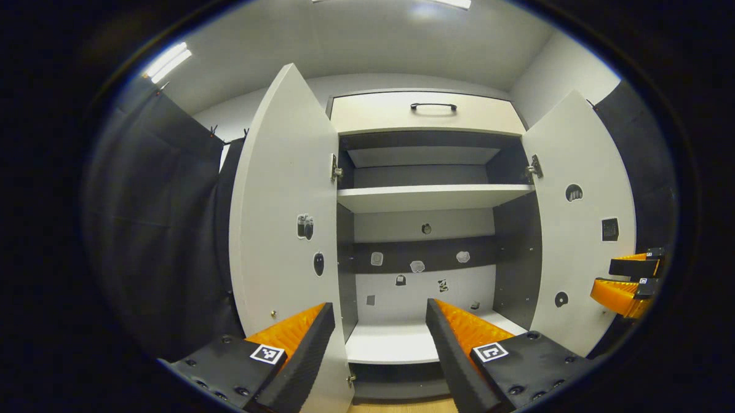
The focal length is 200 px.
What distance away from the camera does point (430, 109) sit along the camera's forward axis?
0.423 m

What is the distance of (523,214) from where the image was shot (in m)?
0.404

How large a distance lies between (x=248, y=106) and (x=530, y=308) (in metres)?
1.978

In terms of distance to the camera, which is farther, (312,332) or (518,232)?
(518,232)

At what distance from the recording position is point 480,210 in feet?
1.925

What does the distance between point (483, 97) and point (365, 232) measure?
610 millimetres

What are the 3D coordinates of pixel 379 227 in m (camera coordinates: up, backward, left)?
(-0.078, -0.632, -0.038)

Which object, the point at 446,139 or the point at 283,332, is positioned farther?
the point at 446,139

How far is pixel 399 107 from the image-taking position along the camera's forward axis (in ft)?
1.424

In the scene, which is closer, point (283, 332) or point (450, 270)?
point (283, 332)

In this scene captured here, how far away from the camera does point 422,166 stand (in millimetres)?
651

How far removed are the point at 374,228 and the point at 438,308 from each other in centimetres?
51.8

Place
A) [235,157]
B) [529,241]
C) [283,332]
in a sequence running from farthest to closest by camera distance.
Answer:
[235,157] > [529,241] > [283,332]

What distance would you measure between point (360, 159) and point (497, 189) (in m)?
0.417

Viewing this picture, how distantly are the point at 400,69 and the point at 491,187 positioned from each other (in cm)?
146.7

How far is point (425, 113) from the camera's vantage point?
1.388 feet

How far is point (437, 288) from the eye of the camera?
575 millimetres

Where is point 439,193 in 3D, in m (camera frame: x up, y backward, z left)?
(0.032, -0.410, -0.157)

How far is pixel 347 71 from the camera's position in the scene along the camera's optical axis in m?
1.249

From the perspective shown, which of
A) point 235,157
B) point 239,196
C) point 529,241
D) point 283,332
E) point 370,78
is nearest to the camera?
point 283,332

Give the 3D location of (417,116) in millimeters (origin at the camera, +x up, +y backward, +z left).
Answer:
(252, -424, -120)

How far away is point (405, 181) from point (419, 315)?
537mm

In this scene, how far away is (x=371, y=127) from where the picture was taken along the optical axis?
1.424 ft
